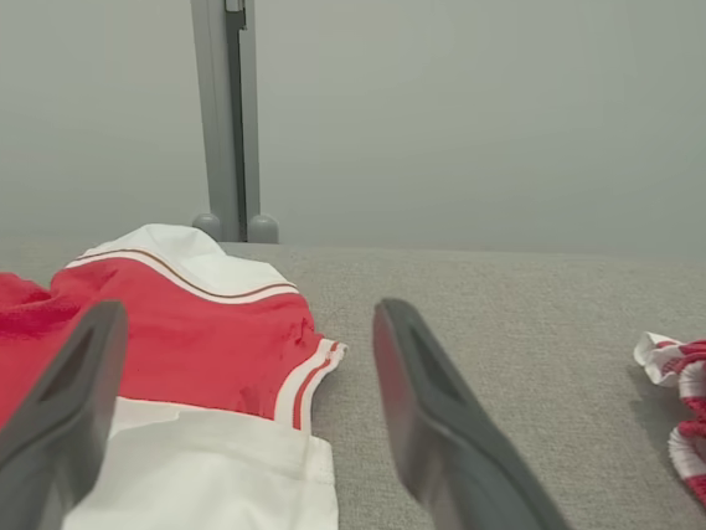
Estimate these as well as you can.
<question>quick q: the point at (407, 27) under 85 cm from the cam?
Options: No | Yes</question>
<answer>Yes</answer>
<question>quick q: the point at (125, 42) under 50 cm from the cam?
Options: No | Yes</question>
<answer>No</answer>
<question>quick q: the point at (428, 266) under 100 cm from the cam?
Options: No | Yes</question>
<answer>Yes</answer>
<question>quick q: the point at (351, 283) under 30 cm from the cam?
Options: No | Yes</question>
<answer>No</answer>
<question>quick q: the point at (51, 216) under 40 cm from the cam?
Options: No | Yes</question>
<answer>No</answer>
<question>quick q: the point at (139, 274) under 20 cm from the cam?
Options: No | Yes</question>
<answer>No</answer>
